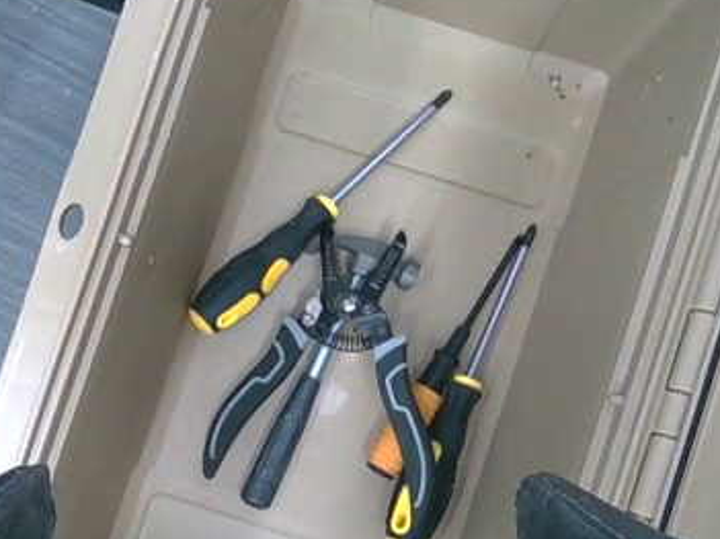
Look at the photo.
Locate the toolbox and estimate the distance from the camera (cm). (161, 113), 31.6 centimetres
